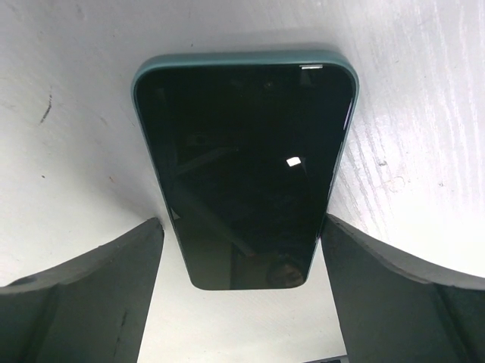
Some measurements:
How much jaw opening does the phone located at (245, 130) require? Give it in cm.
About 7.0 cm
